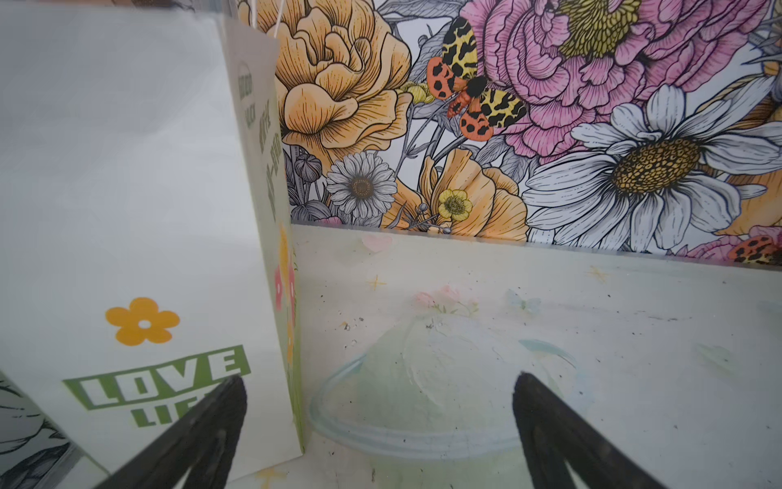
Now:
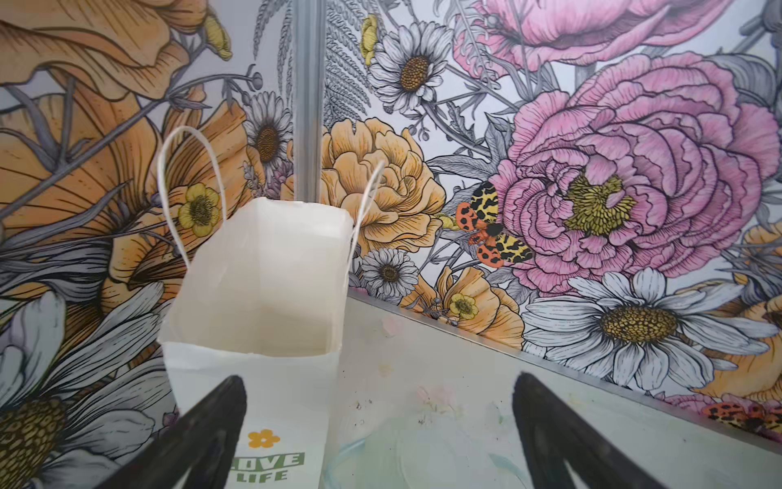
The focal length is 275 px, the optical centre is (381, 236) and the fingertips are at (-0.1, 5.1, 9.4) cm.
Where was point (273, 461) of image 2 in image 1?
[187, 373]
